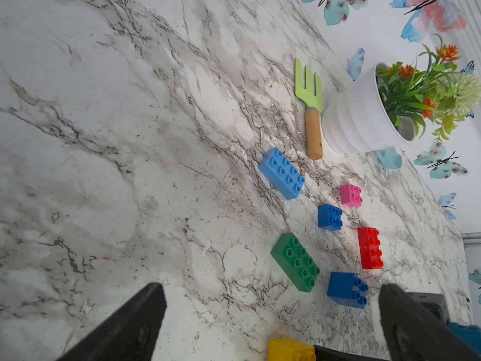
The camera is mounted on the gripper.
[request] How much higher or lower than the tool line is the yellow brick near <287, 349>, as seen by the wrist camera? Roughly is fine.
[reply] down by 156 mm
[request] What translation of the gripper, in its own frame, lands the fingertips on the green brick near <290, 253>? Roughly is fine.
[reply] right by 24 mm; down by 117 mm; forward by 129 mm
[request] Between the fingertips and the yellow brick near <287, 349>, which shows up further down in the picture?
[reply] the yellow brick near <287, 349>
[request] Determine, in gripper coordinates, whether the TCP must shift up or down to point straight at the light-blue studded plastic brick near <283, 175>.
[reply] down
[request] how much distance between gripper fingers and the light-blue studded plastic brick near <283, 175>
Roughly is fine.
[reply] 200 mm
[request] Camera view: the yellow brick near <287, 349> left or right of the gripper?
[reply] right
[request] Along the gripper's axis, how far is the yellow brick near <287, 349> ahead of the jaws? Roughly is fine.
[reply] 55 mm
